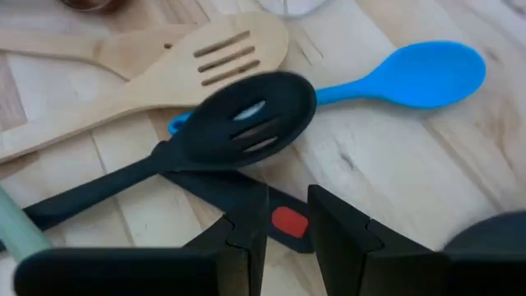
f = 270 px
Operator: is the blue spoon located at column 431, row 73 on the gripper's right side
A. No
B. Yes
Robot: B
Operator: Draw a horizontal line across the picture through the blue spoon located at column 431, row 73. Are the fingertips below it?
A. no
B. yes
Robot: B
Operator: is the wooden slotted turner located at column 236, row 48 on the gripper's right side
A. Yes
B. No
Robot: B
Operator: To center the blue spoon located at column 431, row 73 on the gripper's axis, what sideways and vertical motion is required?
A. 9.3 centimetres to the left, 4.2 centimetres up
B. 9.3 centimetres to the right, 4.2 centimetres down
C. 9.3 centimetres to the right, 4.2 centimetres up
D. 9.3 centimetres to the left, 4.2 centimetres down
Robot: C
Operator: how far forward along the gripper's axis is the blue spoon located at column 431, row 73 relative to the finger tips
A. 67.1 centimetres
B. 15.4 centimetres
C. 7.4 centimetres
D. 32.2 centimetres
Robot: C
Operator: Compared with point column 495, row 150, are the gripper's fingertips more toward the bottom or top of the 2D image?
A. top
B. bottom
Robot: B
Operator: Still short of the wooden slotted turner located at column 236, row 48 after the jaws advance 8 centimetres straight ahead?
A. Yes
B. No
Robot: A
